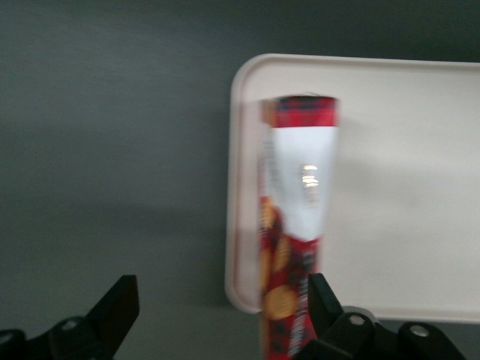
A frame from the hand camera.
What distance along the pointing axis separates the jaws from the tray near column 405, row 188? 5.5 in
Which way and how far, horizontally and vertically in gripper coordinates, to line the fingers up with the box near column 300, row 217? Right by 2.1 in, up by 0.9 in
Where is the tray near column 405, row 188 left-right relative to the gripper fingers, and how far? Right by 7.1 in
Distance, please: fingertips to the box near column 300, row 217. 2.8 in
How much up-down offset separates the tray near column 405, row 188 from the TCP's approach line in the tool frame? Up by 1.0 in
